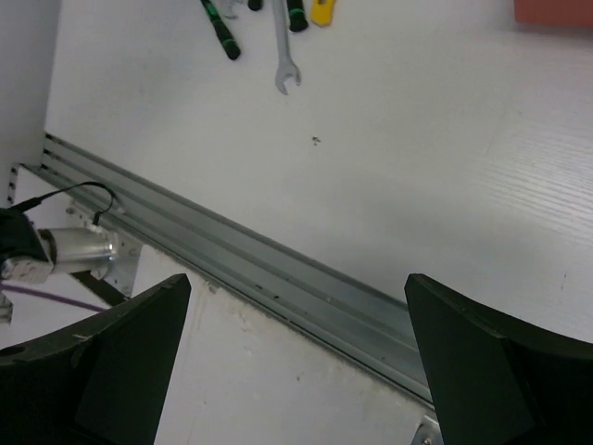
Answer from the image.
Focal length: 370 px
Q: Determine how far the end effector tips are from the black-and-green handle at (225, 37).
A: About 364 mm.
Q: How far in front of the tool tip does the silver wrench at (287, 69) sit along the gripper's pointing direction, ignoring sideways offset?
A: About 297 mm.
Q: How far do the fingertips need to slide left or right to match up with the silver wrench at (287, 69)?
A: Left by 9 mm.
